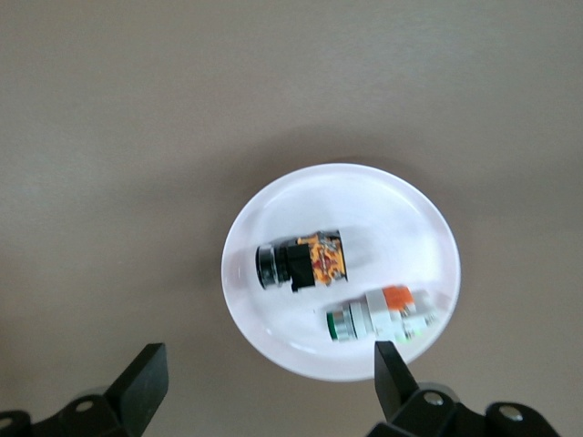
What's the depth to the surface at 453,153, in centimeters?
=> The surface at 453,153 appears at a camera distance of 25.9 cm.
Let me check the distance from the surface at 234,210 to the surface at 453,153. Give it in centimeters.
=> The direct distance between the surface at 234,210 and the surface at 453,153 works out to 17.3 cm.
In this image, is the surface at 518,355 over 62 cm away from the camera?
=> No.
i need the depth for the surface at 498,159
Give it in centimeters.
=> The surface at 498,159 is at a depth of 25.8 cm.
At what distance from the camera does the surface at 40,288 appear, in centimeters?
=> In camera coordinates, the surface at 40,288 has a depth of 32.4 cm.
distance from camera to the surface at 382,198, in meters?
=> The range from the camera to the surface at 382,198 is 0.268 m.
